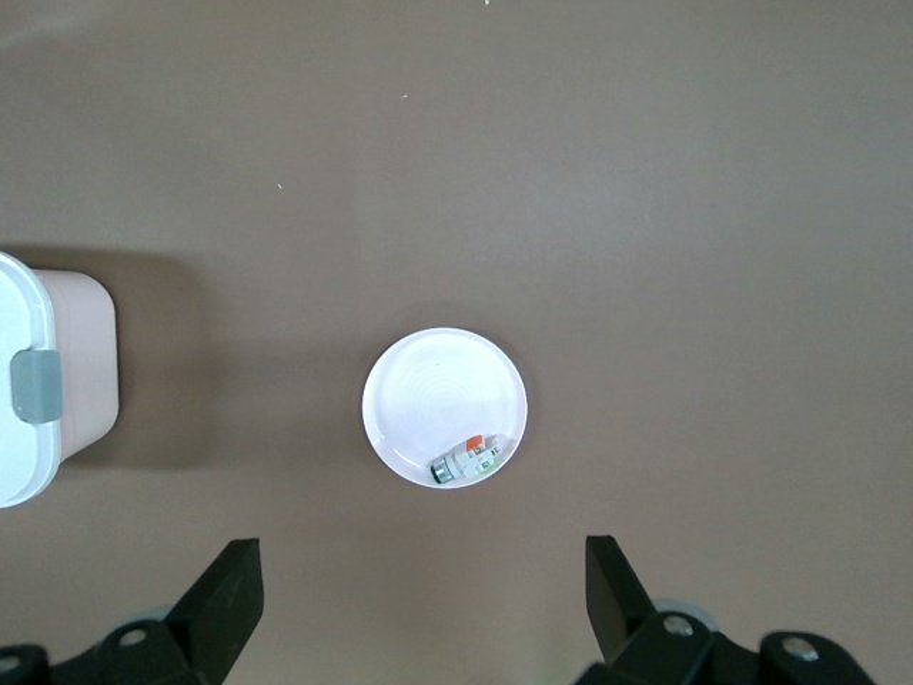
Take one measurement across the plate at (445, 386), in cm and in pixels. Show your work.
True size ≈ 18.5 cm
Opposite edges: (363, 408), (527, 408)
Size in pixels = 527 - 363 = 164 px
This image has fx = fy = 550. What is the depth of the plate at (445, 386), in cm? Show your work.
Depth = focal length × true size / size in pixels = 550 × 18.5 / 164 = 62.0 cm
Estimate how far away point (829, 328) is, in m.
0.61
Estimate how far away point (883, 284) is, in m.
0.60
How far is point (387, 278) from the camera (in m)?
0.62
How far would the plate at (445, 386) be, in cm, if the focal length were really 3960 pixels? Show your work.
Depth = focal length × true size / size in pixels = 3960 × 18.5 / 164 = 446.7 cm
